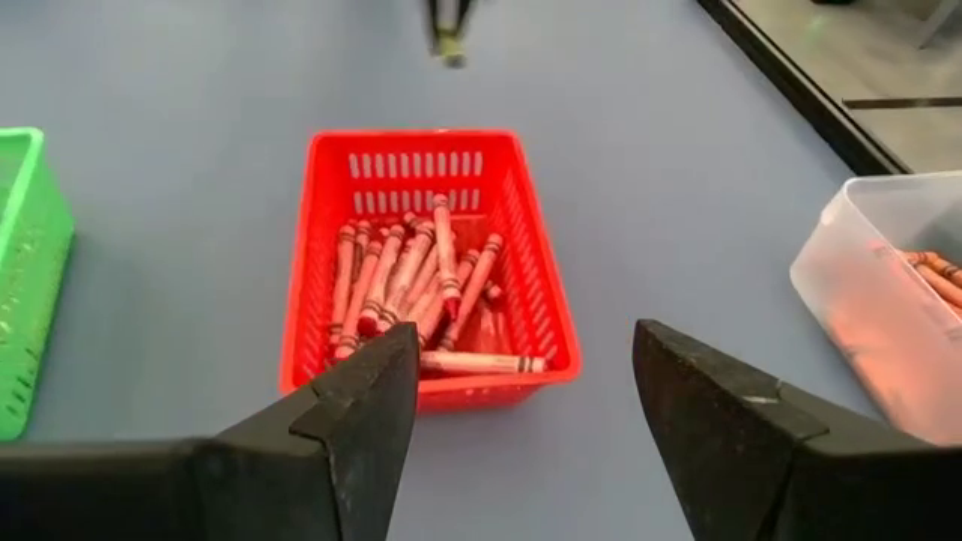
the red tray near (429, 271) left/right of gripper: left
